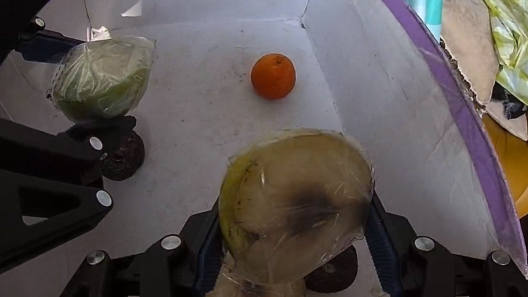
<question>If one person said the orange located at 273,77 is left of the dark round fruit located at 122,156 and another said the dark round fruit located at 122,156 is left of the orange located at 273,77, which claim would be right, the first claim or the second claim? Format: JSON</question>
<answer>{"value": "the second claim"}</answer>
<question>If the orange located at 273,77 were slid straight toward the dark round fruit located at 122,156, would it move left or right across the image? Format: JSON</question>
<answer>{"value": "left"}</answer>
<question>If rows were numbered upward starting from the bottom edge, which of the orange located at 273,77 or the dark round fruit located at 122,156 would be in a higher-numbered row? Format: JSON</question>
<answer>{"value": "the orange"}</answer>
